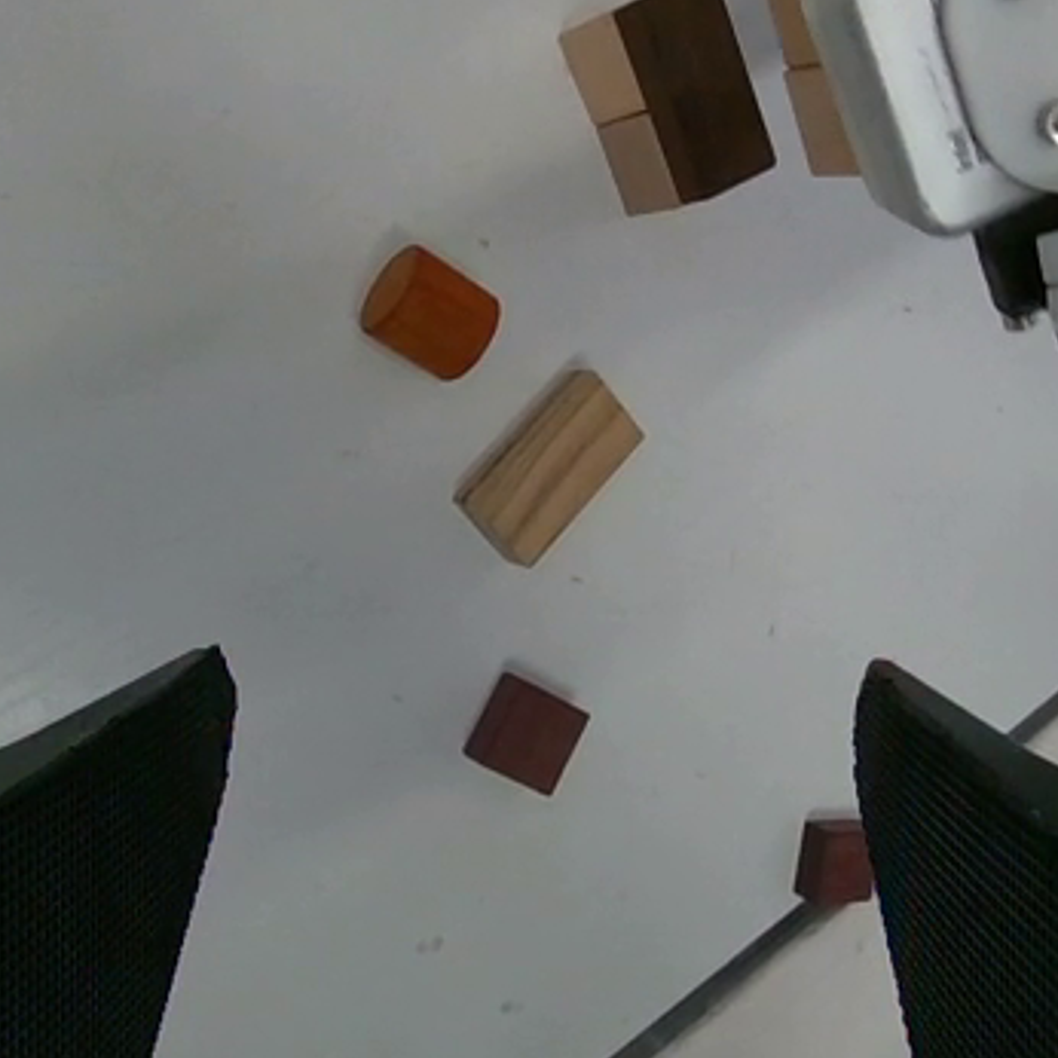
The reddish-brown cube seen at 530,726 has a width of 32 mm.
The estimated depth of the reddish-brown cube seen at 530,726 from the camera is 383 mm.
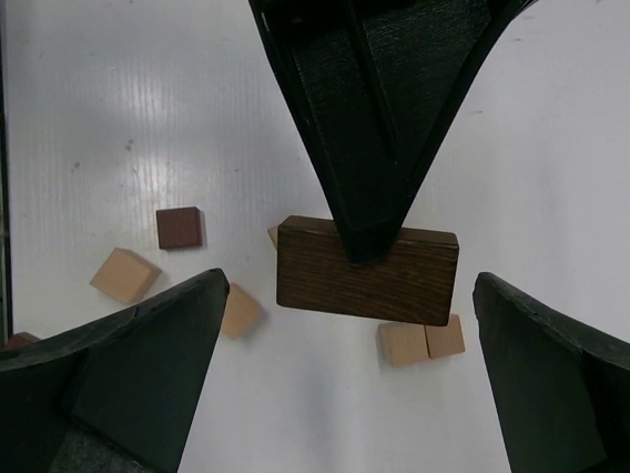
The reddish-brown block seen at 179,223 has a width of 32 mm.
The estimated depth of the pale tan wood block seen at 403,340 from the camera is 339 mm.
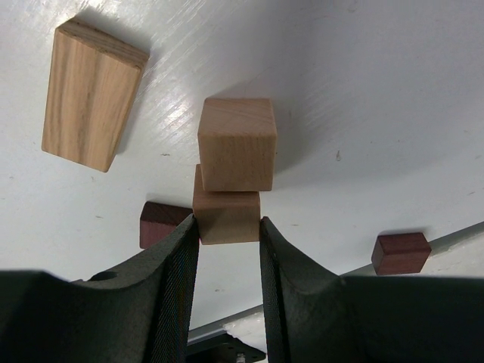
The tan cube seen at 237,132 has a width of 29 mm.
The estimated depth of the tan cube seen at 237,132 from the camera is 111 mm.
